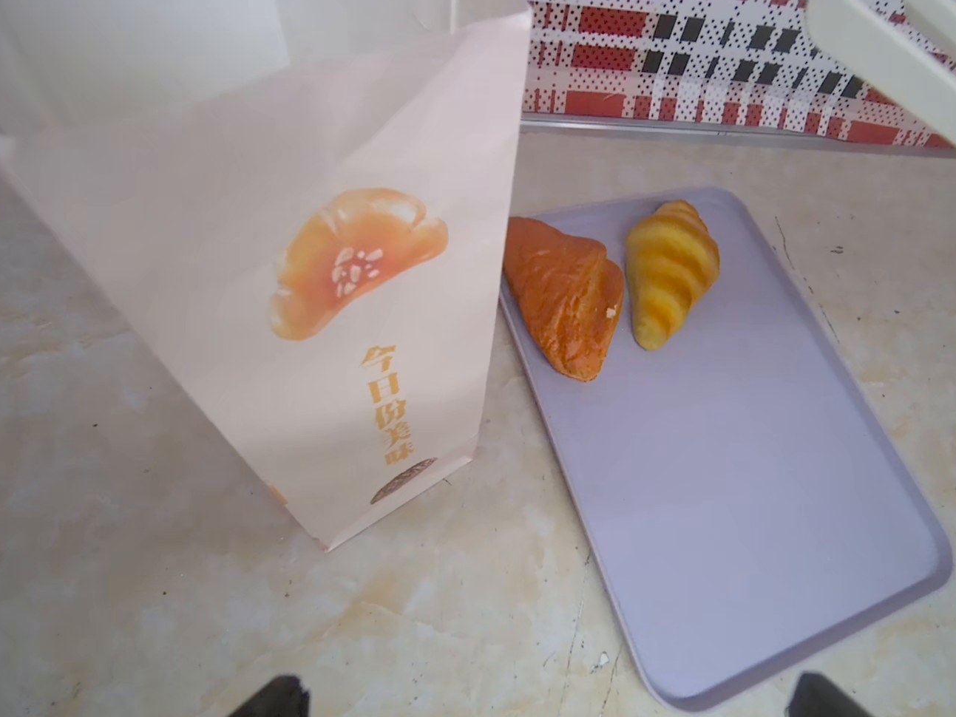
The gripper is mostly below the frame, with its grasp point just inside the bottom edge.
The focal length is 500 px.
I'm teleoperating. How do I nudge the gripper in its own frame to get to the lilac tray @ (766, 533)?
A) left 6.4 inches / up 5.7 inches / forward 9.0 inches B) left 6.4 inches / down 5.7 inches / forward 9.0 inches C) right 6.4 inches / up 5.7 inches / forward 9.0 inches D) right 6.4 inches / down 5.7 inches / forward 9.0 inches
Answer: D
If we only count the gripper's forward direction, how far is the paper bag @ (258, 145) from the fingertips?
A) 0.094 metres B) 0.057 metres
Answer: B
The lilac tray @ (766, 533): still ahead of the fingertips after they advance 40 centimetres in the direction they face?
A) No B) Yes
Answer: A
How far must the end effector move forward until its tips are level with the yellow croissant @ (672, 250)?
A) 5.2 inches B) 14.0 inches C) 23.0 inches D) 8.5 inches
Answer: B
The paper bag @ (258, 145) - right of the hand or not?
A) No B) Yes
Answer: A
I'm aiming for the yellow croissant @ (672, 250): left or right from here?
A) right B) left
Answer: A
